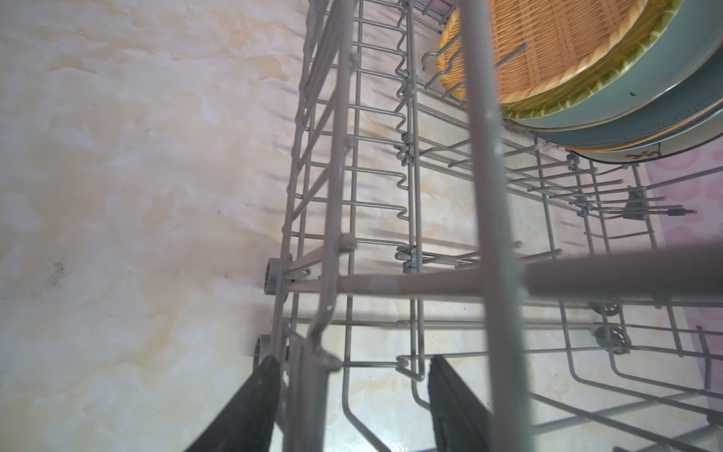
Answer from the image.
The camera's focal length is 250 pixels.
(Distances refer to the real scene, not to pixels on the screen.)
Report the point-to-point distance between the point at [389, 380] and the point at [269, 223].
17.2 cm
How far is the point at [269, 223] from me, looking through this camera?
21.9 cm
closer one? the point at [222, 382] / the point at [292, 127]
the point at [222, 382]
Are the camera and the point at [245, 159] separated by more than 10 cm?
yes
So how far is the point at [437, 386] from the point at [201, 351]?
17.1 cm
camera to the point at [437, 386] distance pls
8.2 cm
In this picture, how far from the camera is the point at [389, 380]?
23.2 cm
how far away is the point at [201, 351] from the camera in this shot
18.1 cm
